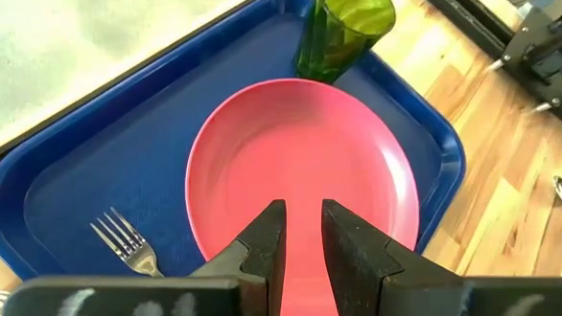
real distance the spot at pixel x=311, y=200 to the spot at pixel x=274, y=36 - 22.8 cm.
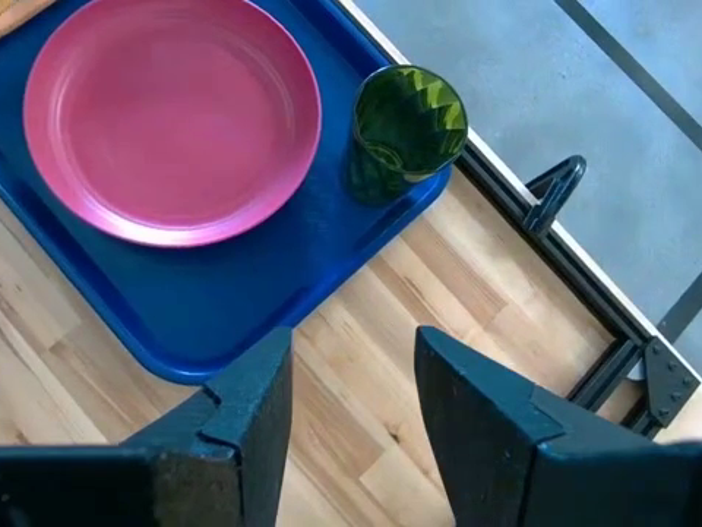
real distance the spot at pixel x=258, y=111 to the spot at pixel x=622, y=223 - 145.8 cm.
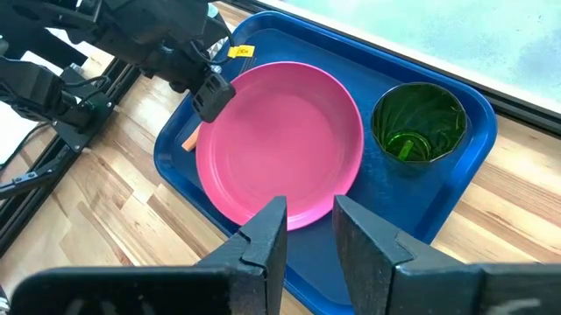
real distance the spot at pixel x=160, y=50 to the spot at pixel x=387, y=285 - 34.5 cm.
